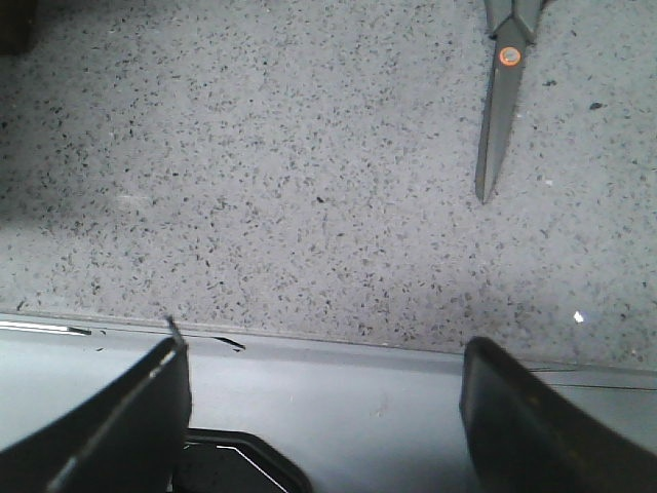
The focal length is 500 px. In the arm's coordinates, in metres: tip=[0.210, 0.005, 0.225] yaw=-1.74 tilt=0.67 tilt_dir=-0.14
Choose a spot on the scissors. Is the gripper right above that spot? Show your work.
Scissors: pixel (511, 17)
Where the gripper would land: (339, 385)
Error right in the image ≈ 0.100 m
Error up in the image ≈ 0.187 m
Image right, in the arm's axes = (cos(yaw), sin(yaw)) = (cos(-1.74), sin(-1.74)) = (-0.168, -0.986)
Image up, in the arm's axes = (-sin(yaw), cos(yaw)) = (0.986, -0.168)
Move = error right × image right + error up × image up = 0.100 × (-0.168, -0.986) + 0.187 × (0.986, -0.168) = (0.168, -0.130) m
Target = tip + move = (0.210, 0.005) + (0.168, -0.130) = (0.378, -0.125) m
Distance to move = √(0.168² + (-0.130)²) = 0.212 m
Lined up (within 0.02 m)? 0.212 ≥ 0.02, so no
